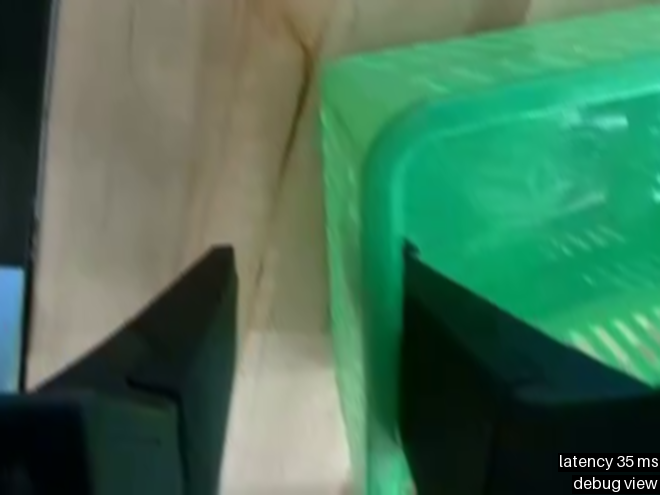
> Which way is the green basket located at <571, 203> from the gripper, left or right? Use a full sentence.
With the gripper as reference, the green basket located at <571, 203> sits to the right.
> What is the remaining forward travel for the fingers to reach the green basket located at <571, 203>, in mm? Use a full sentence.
Along the tool axis, the green basket located at <571, 203> sits beyond the tool tip by 40 mm.
